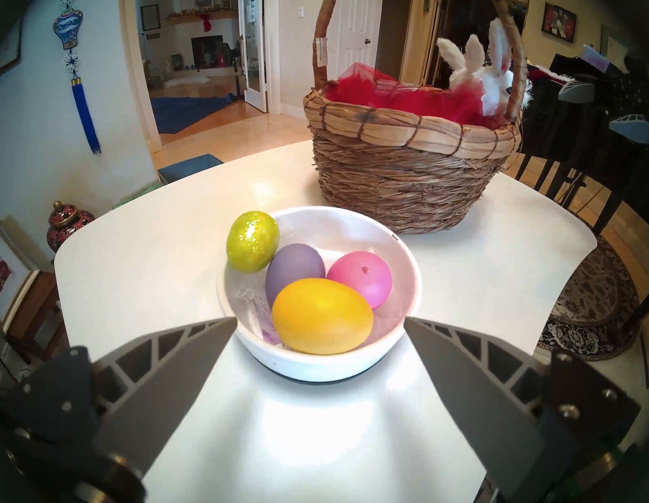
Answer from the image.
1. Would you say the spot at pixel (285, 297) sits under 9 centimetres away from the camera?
no
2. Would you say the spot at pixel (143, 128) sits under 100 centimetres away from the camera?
no
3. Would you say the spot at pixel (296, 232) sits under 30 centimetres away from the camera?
yes
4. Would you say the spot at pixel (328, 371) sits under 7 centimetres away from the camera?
no
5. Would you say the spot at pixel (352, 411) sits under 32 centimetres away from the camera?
yes
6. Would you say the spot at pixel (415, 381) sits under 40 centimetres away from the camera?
yes
